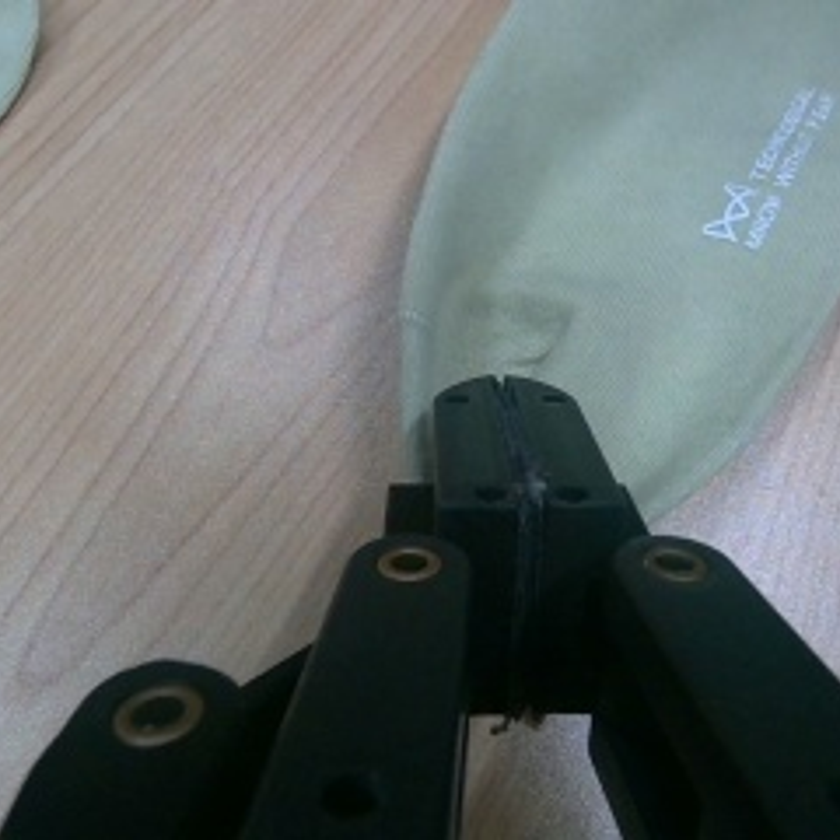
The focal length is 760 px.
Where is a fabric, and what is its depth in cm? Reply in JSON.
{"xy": [642, 232], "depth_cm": 12.0}
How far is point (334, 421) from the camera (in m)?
0.12
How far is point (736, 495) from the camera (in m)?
0.11
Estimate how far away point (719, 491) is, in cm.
10.6
